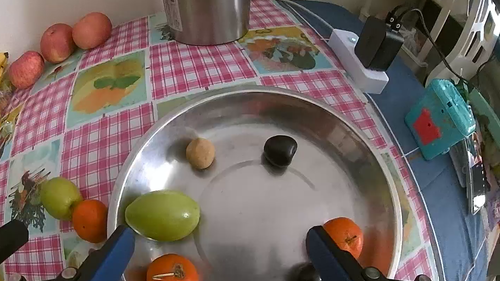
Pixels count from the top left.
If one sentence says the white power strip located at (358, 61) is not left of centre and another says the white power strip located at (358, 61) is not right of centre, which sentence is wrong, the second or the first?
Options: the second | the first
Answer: the second
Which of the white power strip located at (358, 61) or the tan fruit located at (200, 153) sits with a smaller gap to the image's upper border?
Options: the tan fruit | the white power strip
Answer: the white power strip
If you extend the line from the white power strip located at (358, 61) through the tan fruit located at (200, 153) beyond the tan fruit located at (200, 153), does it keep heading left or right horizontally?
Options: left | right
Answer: left
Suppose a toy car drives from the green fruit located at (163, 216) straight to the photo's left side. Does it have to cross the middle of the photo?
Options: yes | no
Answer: no
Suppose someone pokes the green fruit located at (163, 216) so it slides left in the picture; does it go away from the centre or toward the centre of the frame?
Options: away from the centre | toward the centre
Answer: away from the centre
